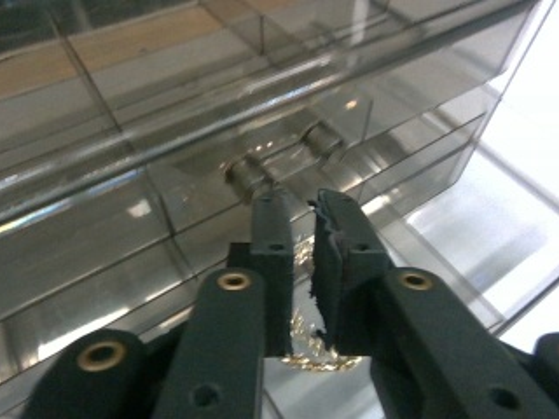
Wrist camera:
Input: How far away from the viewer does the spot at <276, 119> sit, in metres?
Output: 0.101 m.
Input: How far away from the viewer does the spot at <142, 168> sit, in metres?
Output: 0.087 m.
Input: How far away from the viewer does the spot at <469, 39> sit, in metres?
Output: 0.128 m.
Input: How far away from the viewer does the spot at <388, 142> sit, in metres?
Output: 0.155 m.
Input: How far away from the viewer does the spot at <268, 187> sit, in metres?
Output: 0.105 m.
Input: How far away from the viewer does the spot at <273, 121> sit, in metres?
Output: 0.100 m.
